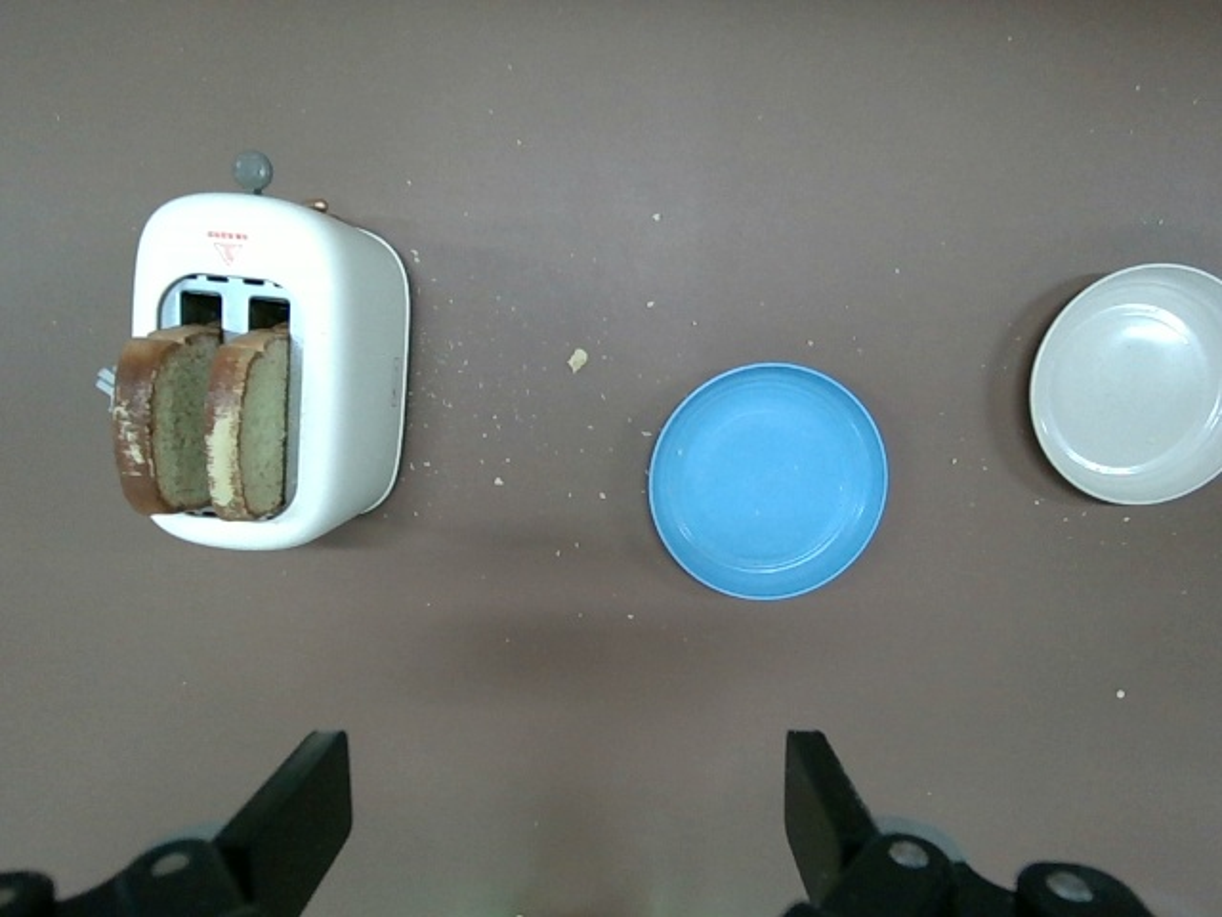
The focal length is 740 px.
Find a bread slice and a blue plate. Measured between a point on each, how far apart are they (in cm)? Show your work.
Bread slice: pixel (163, 367), depth ≈ 38.9 cm
Blue plate: pixel (770, 459), depth ≈ 62.7 cm
Gap across the image ≈ 37.3 cm
Depth gap = 62.7 - 38.9 = 23.8 cm
Straight-line distance = sqrt(gap across the image^2 + depth gap^2) = sqrt(37.3^2 + 23.8^2) = 44.2 cm
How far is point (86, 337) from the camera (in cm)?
60.4
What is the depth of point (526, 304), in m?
0.607
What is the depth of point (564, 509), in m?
0.635
